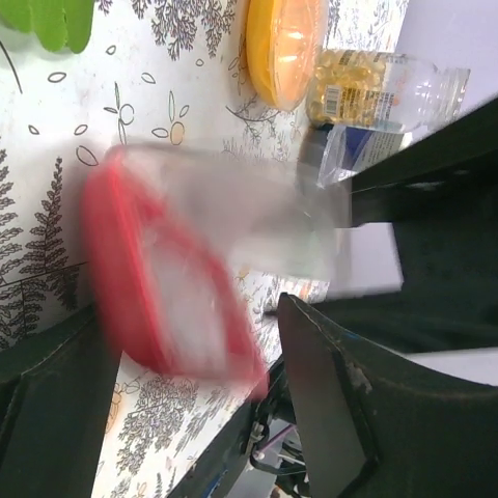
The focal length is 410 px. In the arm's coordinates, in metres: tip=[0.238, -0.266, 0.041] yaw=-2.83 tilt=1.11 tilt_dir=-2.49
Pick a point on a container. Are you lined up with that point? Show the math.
Container: pixel (371, 90)
Going straight down, the gripper lands at: (137, 280)
Offset right in the image: about 0.201 m
Offset up in the image: about 0.040 m
Image right, in the arm's axes = (cos(yaw), sin(yaw)) = (cos(-2.83), sin(-2.83)) = (-0.952, -0.307)
Image up, in the arm's axes = (-sin(yaw), cos(yaw)) = (0.307, -0.952)
Move = offset right * image right + offset up * image up = 0.201 * (-0.952, -0.307) + 0.040 * (0.307, -0.952) = (-0.179, -0.100) m
Goal = tip + move = (0.238, -0.266) + (-0.179, -0.100) = (0.059, -0.366) m
Distance to move = sqrt((-0.179)^2 + (-0.100)^2) = 0.205 m
Lined up (within 0.02 m)? 0.205 >= 0.02, so no
